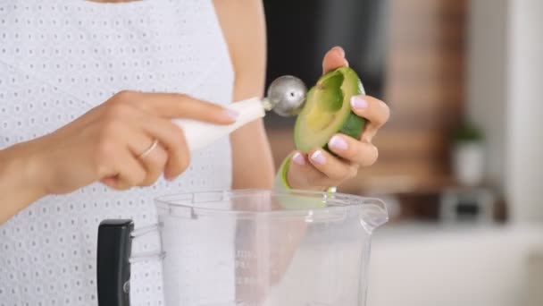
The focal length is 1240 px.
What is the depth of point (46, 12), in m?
1.32
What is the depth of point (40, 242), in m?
1.30
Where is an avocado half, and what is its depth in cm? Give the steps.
Pixel: (329, 110)
Edge pixels: (303, 151), (354, 71)
Apparent span = √((354 - 303)² + (151 - 71)²) = 95 px
Real span ≈ 9.0 cm
Distance = focal length × real span / apparent span = 1240 × 9.0 / 95 = 117.5 cm
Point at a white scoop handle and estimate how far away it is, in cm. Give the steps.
Pixel: (216, 131)
Edge pixels: (185, 139), (263, 106)
Apparent span = √((263 - 185)² + (139 - 106)²) = 85 px
Real span ≈ 7.1 cm
Distance = focal length × real span / apparent span = 1240 × 7.1 / 85 = 103.6 cm
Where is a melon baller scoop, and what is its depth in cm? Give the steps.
Pixel: (249, 111)
Edge pixels: (187, 138), (306, 88)
Apparent span = √((306 - 187)² + (138 - 88)²) = 129 px
Real span ≈ 11.5 cm
Distance = focal length × real span / apparent span = 1240 × 11.5 / 129 = 110.5 cm
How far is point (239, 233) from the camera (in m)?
1.03
